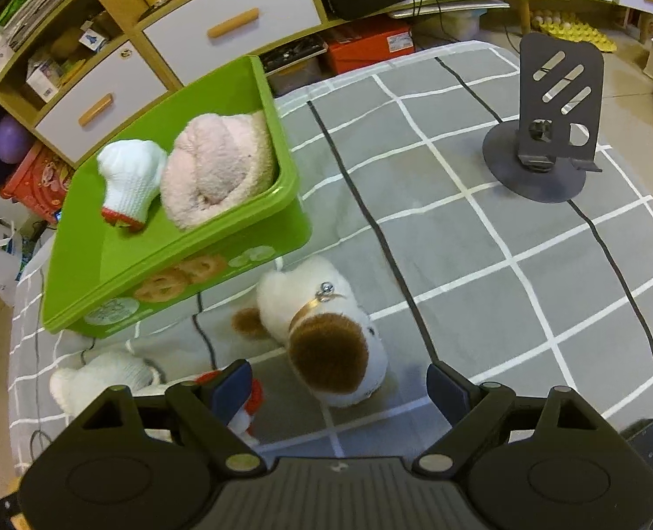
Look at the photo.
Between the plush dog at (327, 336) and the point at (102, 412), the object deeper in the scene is the plush dog at (327, 336).
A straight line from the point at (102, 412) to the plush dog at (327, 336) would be 9 cm long.
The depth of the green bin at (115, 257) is 30 cm.
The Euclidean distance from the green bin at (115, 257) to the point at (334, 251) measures 24 cm.
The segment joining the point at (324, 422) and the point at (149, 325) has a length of 16 cm.
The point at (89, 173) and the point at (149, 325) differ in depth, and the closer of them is the point at (149, 325).
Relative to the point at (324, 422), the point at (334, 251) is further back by 4 cm.
